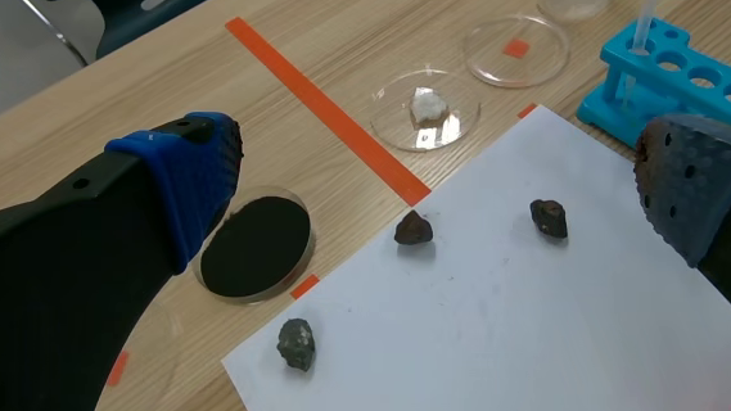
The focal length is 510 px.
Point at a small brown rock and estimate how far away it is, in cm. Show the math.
Position in the image: (547, 213)
Opposite edges: (549, 201), (549, 235)
Span in pixels = 235 − 201 = 34 px
Physical span ≈ 2.2 cm
Depth = focal length × physical span / span in pixels = 510 × 2.2 / 34 = 33.0 cm
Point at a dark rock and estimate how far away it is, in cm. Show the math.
Position in the image: (296, 342)
Opposite edges: (293, 367), (301, 319)
Span in pixels = √((301 − 293)² + (367 − 319)²) = 49 px
Physical span ≈ 2.7 cm
Depth = focal length × physical span / span in pixels = 510 × 2.7 / 49 = 28.1 cm
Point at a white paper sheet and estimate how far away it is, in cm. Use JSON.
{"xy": [490, 329], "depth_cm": 29.9}
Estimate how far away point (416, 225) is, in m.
0.330
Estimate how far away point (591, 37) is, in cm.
44.7
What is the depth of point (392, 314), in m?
0.314
